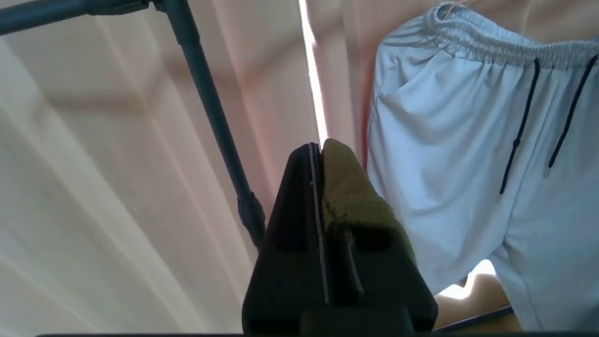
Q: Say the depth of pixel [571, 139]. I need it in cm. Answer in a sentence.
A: Looking through the camera, pixel [571, 139] is about 40.9 cm away.
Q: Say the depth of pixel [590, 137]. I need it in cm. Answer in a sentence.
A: Looking through the camera, pixel [590, 137] is about 39.0 cm away.
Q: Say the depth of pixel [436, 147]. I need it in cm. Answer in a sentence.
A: Looking through the camera, pixel [436, 147] is about 54.5 cm away.
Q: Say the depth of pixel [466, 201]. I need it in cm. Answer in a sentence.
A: Looking through the camera, pixel [466, 201] is about 56.5 cm away.
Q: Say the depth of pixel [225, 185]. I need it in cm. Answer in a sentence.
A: Looking through the camera, pixel [225, 185] is about 62.4 cm away.
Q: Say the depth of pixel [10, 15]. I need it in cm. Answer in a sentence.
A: Looking through the camera, pixel [10, 15] is about 26.1 cm away.
